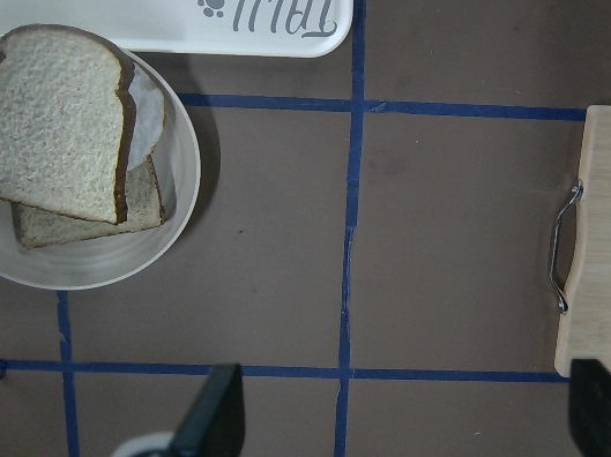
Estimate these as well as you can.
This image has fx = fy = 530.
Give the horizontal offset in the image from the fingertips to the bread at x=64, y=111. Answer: left by 0.209 m
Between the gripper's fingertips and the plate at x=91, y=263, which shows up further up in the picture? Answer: the plate at x=91, y=263
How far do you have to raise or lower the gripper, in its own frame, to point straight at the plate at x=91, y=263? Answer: down by 0.037 m
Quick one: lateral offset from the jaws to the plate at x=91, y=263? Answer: left by 0.237 m
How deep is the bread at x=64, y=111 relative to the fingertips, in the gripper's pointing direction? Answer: 0.200 m
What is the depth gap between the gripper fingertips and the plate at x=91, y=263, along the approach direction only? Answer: 0.279 m
